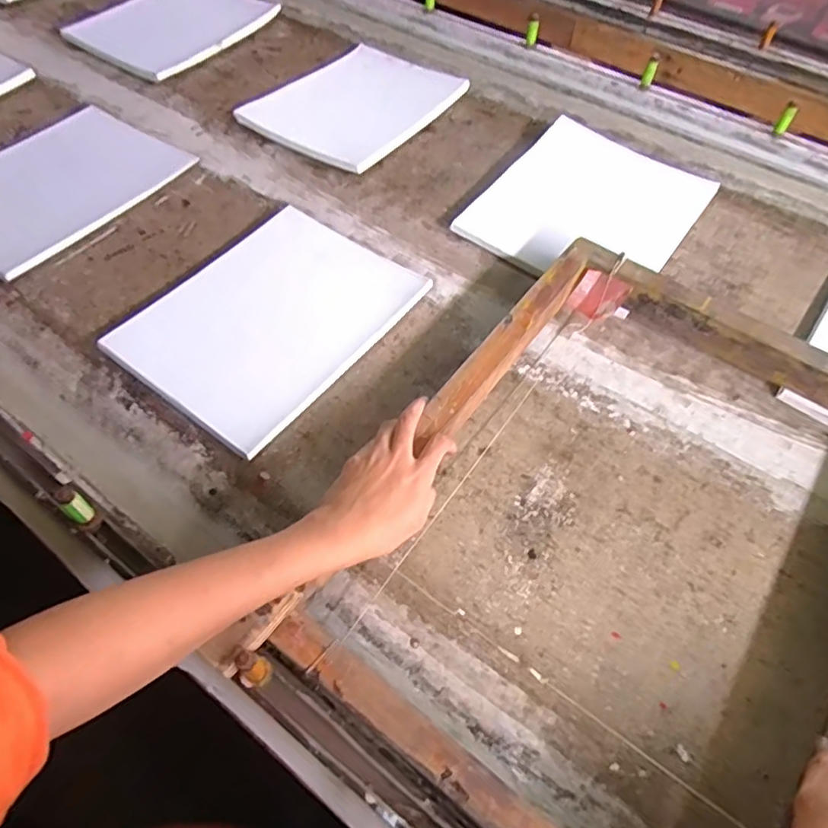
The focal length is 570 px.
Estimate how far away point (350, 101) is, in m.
0.827
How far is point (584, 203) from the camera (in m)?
0.706
